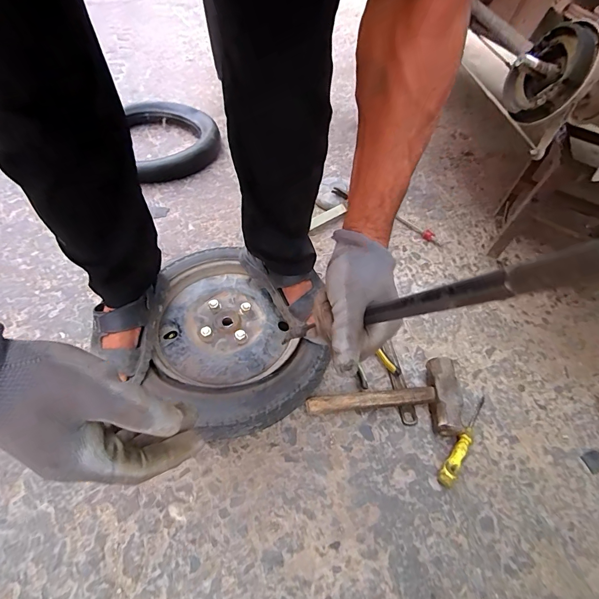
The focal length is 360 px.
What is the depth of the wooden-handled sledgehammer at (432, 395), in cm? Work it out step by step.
Edges: (305, 402), (462, 402)
Actual size across the view ≈ 30.5 cm
Size in the image = 462 - 305 = 157 px
Distance = focal length × actual size / size in the image = 360 × 30.5 / 157 = 69.9 cm
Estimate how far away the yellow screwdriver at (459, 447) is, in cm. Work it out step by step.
Edges: (484, 398), (438, 482)
Actual size across the view ≈ 17.9 cm
Size in the image = √((484 - 438)² + (482 - 398)²) = 96 px
Distance = focal length × actual size / size in the image = 360 × 17.9 / 96 = 67.1 cm
